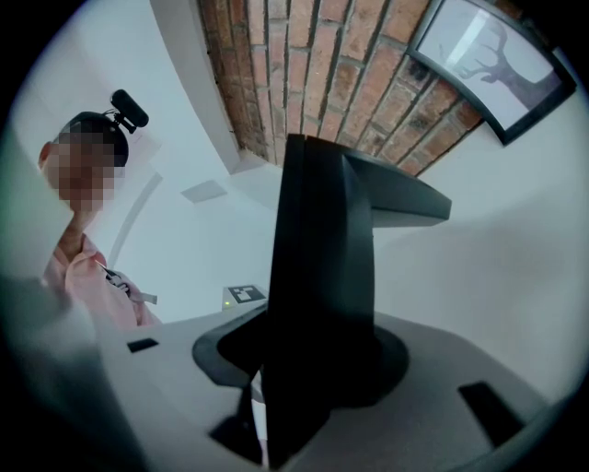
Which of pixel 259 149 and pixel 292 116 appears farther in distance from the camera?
pixel 259 149

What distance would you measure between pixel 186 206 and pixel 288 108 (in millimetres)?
812

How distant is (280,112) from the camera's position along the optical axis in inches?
13.82

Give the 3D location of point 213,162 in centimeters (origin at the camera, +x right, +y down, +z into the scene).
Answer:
(-39.5, -32.8, 54.6)

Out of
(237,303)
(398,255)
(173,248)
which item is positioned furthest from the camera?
(173,248)

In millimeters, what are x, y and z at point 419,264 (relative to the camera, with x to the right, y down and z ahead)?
(210, 54, 196)

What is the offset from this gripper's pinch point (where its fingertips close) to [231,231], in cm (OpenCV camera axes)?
(-33.6, -6.1, 55.8)

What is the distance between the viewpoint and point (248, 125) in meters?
0.460

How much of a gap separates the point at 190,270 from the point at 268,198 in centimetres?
58.5

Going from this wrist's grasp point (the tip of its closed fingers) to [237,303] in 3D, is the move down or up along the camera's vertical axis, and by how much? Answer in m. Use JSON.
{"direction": "down", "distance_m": 0.048}

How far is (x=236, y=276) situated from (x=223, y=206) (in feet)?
1.299

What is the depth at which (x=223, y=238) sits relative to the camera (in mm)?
664

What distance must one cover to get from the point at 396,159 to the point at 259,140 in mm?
518

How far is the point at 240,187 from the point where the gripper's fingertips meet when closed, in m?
0.629

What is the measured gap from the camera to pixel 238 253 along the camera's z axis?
0.625 m

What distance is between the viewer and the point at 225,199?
2.380ft

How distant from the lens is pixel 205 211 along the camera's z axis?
2.355ft

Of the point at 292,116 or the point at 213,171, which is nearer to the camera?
the point at 292,116

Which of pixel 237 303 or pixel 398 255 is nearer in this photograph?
pixel 237 303

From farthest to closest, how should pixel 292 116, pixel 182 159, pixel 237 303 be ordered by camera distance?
pixel 182 159 > pixel 292 116 > pixel 237 303

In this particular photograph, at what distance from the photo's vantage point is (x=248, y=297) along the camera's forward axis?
204 millimetres

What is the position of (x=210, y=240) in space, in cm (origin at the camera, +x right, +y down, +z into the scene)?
(-47.5, 3.6, 67.1)

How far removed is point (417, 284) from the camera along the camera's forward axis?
184 mm

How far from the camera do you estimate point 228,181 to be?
0.615m

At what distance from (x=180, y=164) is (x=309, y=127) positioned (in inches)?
25.46

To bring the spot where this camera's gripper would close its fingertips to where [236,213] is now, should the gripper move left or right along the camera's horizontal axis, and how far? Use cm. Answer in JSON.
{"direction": "left", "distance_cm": 32.4}

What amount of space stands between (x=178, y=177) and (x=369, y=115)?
901mm
